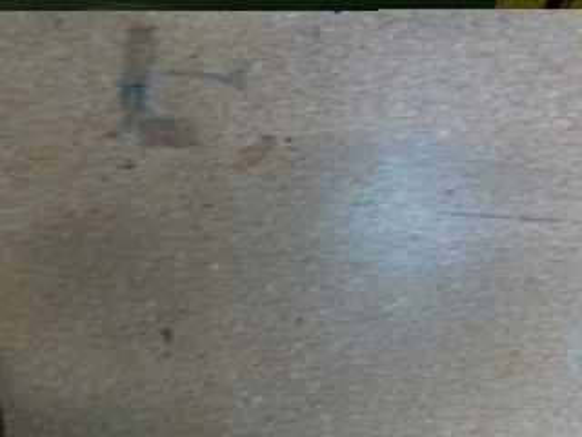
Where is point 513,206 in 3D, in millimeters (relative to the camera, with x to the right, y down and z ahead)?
(83, -4, 219)

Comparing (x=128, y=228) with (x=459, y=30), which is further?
(x=128, y=228)

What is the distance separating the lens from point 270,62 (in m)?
0.207

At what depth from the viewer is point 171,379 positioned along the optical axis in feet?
0.828

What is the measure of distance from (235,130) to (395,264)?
85mm

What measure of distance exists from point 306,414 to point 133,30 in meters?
0.178

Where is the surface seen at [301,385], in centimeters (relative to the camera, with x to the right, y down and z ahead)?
(0.0, 7.5, 25.0)

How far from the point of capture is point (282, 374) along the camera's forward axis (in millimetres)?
249

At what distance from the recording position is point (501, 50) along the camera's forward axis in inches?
7.90

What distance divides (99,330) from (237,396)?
68 millimetres

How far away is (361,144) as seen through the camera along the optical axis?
0.704 ft

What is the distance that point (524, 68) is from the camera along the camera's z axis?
0.663 feet

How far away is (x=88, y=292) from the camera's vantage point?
241mm

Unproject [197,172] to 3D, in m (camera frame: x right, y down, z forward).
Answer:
(-0.041, -0.018, 0.222)

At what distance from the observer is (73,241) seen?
234mm

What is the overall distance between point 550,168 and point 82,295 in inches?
7.80

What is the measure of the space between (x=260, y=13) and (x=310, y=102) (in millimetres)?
36

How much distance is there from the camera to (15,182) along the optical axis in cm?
22.7
